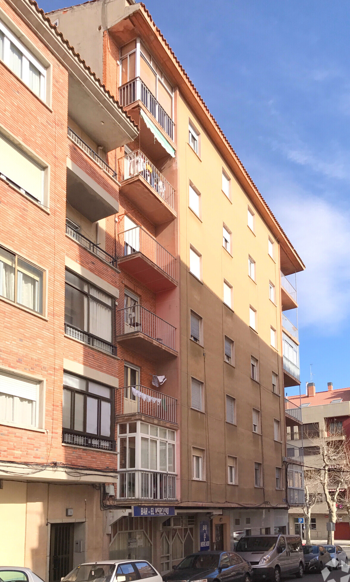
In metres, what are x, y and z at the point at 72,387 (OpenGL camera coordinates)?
(-2.58, -2.42, -15.85)

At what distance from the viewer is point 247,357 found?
29993mm

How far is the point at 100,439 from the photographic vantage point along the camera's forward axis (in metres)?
16.8

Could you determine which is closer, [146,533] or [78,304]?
[78,304]

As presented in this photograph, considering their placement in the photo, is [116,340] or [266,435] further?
[266,435]

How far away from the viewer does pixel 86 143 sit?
19612mm

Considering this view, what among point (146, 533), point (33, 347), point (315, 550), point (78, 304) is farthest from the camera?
point (315, 550)

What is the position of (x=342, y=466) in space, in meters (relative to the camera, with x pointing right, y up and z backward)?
(13.74, -14.40, -52.14)

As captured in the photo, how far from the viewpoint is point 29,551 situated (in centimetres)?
1420

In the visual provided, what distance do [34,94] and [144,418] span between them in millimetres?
9439

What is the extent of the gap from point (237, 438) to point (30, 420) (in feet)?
49.2

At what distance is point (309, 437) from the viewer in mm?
60349

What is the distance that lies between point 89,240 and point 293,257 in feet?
77.8

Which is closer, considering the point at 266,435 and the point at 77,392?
the point at 77,392

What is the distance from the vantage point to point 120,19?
2208 cm

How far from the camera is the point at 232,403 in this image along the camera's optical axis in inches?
1088

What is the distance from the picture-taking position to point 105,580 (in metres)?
12.7

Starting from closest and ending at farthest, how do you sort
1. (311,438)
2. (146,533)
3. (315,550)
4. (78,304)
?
1. (78,304)
2. (146,533)
3. (315,550)
4. (311,438)

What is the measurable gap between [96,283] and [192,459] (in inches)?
324

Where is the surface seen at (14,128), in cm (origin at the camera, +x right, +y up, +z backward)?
(-369, 374, -1450)

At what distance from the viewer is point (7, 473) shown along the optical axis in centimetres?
1252

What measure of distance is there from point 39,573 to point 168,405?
805 centimetres

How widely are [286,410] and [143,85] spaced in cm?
2187
